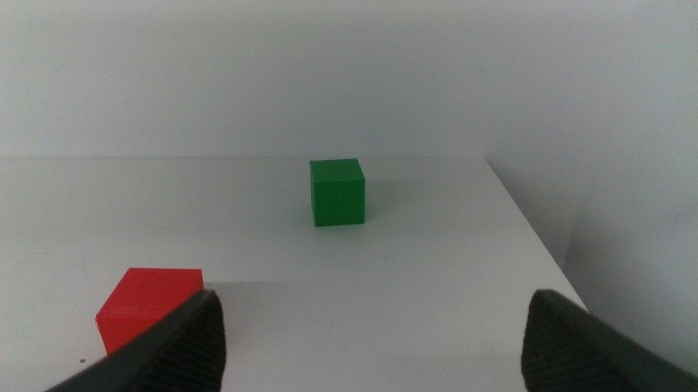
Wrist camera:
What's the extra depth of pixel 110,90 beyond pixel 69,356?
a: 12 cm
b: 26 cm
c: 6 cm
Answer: b: 26 cm
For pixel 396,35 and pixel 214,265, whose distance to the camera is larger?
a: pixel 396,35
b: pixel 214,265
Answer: a: pixel 396,35
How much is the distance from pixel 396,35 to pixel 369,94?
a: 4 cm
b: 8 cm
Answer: b: 8 cm
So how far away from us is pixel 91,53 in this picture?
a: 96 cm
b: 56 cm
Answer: b: 56 cm
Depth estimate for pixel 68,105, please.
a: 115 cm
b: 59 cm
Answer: b: 59 cm
